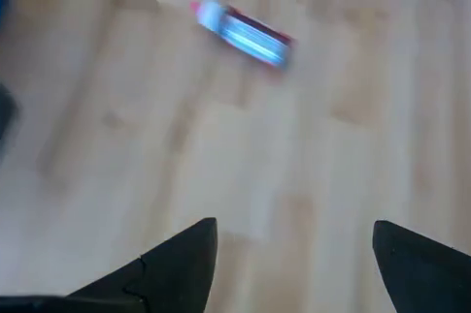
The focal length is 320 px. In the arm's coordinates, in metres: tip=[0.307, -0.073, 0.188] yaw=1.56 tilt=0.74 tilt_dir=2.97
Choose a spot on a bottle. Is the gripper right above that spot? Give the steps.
Bottle: at (244, 34)
Where the gripper would land: (250, 275)
Offset right in the image ≈ -0.015 m
Offset up in the image ≈ 0.230 m
Image right, in the arm's axes = (cos(yaw), sin(yaw)) = (cos(1.56), sin(1.56)) = (0.011, 1.000)
Image up, in the arm's axes = (-sin(yaw), cos(yaw)) = (-1.000, 0.011)
Move = offset right · image right + offset up · image up = -0.015 · (0.011, 1.000) + 0.230 · (-1.000, 0.011) = (-0.230, -0.012) m
Target = tip + move = (0.307, -0.073) + (-0.230, -0.012) = (0.077, -0.085) m
Distance to move = √((-0.230)² + (-0.012)²) = 0.230 m
Lined up (within 0.02 m)? 0.230 ≥ 0.02, so no
